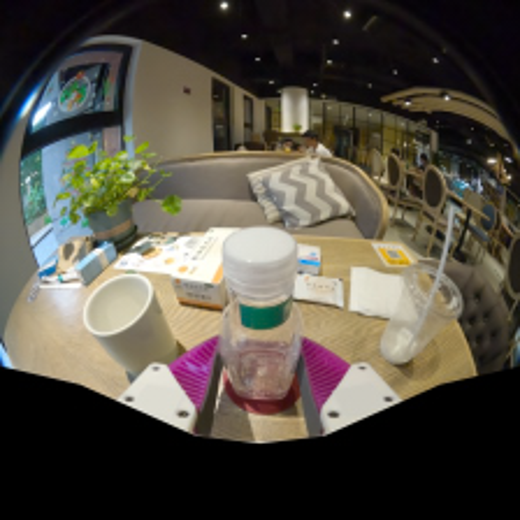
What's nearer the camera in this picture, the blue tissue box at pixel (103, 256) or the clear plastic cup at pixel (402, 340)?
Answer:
That would be the clear plastic cup.
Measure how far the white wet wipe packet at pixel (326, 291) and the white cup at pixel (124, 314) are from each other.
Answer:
Just about 28.9 centimetres.
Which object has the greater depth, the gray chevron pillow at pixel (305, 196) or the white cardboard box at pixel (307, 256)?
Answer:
I'd go with the gray chevron pillow.
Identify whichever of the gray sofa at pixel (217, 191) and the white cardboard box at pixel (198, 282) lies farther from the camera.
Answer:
The gray sofa is deeper.
